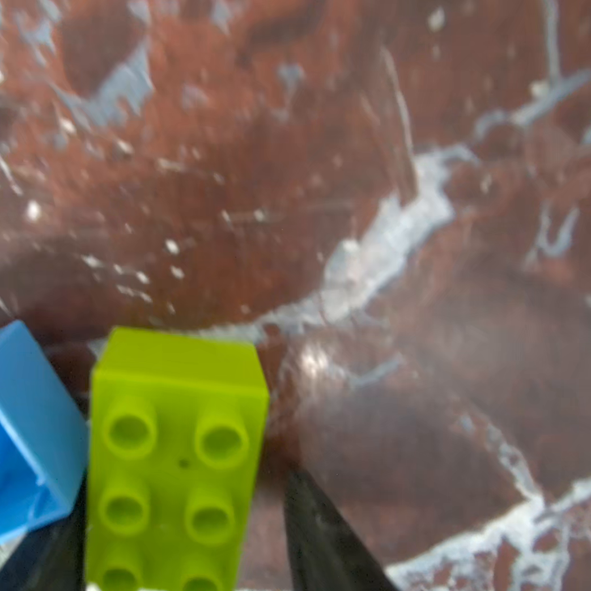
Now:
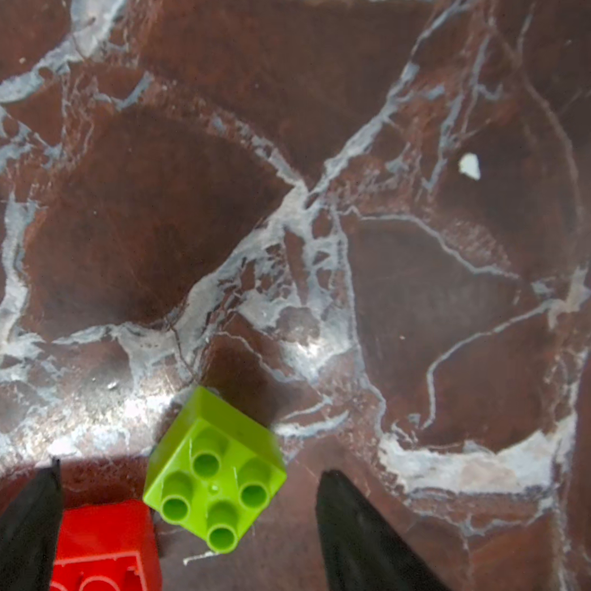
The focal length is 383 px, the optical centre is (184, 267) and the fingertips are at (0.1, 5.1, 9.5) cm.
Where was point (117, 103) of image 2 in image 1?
[350, 379]
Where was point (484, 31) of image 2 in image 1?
out of view
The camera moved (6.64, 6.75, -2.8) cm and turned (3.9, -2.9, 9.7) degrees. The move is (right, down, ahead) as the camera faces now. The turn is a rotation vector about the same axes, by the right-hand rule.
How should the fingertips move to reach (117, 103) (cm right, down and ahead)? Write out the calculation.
Same point in image 1: (350, 379)
Lens distortion: small
With the camera's turn undone = (350, 379) rotated by (-3.9, 2.9, -9.7) degrees = (397, 378)
Disparity in x = 397 - 117 = 280 px
Pixels from centre = 397 - 184 = 213 px
Depth = (focal length × move right - pixels from centre × move ahead) / disparity = (383 × 6.64 - 213 × (-2.8)) / 280 = (2543.12 - (-596.4)) / 280 = 3139.52 / 280 = 11.2 cm
Right of the camera ≈ -2.0 cm
Down from the camera ≈ -4.5 cm
Offset = (right, down, depth) - fingertips = (-2.0, -4.5, 11.2) - (0.1, 5.1, 9.5) = (-2.1, -9.6, 1.7) cm
Between the fingers? no
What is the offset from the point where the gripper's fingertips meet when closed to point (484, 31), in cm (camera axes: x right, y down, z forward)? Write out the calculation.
Same point in image 1: out of view, so can't triangulate
Depth ≈ 10.5 cm
Right of the camera ≈ 8.2 cm
Down from the camera ≈ -6.1 cm
Offset = (right, down, depth) - fingertips = (8.2, -6.1, 10.5) - (0.1, 5.1, 9.5) = (8.1, -11.2, 1.0) cm
Between the fingers? no
